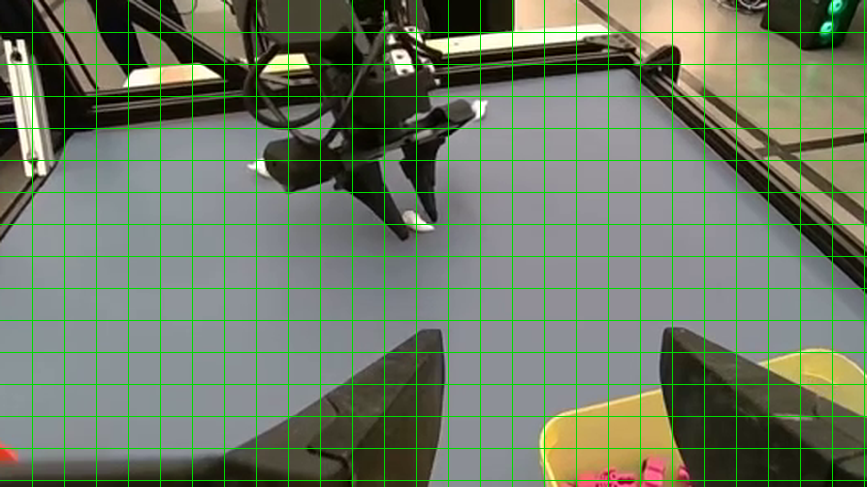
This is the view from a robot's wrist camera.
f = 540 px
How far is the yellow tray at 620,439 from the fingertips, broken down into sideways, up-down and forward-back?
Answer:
Go 5.5 cm to the right, 13.9 cm down and 15.0 cm forward.
